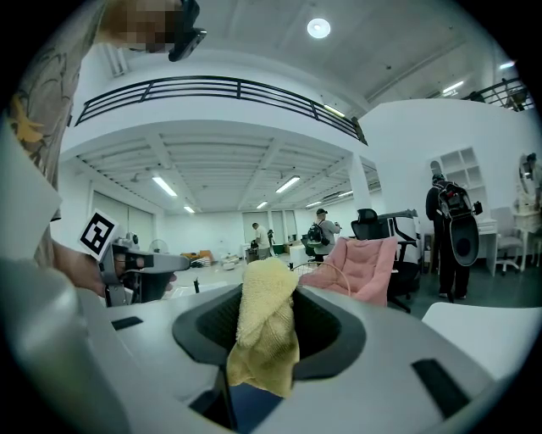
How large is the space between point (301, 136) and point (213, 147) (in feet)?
4.945

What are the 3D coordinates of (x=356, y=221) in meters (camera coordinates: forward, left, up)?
(1.337, -1.000, -0.019)

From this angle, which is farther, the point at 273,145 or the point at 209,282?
the point at 209,282

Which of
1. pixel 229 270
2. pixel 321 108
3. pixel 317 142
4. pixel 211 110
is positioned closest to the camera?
pixel 211 110

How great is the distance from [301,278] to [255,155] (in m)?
2.392

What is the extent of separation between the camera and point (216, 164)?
2.515 m

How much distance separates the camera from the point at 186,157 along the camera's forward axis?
2053 mm

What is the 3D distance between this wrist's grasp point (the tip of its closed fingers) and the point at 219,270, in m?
5.321

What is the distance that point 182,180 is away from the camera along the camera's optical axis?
110.16 inches

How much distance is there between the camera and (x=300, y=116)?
5.550 ft

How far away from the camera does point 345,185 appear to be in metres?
4.734

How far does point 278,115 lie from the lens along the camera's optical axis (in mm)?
1530

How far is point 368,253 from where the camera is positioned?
3.164ft

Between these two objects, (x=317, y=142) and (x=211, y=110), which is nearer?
(x=211, y=110)

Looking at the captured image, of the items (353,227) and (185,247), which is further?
(185,247)

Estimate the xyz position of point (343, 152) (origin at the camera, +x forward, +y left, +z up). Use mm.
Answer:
(2129, -1417, 1325)

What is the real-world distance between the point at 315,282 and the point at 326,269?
8.17 inches

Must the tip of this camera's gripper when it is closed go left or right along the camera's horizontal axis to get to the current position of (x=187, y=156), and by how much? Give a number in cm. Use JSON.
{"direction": "left", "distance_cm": 158.2}

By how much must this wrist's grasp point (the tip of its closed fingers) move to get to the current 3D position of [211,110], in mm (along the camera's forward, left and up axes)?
(1077, 712, 1377)

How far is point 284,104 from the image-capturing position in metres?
1.883

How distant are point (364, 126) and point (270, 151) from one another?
2.811 meters

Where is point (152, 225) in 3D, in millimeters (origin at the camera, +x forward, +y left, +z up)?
(4343, 5123, -252)

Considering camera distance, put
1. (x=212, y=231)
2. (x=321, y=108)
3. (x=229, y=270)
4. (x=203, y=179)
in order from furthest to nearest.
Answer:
1. (x=212, y=231)
2. (x=229, y=270)
3. (x=203, y=179)
4. (x=321, y=108)

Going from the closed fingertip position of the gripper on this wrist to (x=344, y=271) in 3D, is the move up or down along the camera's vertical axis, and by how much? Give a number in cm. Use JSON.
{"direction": "down", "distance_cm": 46.4}

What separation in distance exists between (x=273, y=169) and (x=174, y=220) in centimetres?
503.1

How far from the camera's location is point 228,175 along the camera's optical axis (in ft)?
10.267

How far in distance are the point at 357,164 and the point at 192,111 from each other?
284.6cm
